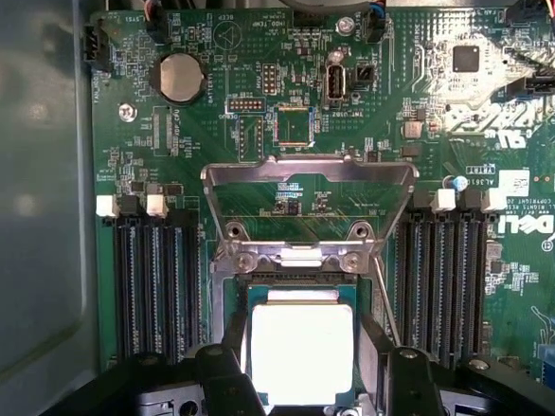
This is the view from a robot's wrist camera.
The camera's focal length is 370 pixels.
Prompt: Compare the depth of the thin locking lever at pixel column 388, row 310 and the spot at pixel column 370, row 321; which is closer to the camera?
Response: The spot at pixel column 370, row 321 is nearer.

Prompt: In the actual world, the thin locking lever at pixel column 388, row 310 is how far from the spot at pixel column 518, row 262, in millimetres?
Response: 61 mm

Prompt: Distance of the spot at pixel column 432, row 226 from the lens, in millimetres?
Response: 159 mm.

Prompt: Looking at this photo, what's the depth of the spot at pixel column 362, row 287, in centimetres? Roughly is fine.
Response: Around 16 cm.

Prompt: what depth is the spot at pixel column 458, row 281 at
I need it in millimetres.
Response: Close to 161 mm.

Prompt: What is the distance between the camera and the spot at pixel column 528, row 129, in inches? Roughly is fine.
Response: Its depth is about 6 in.

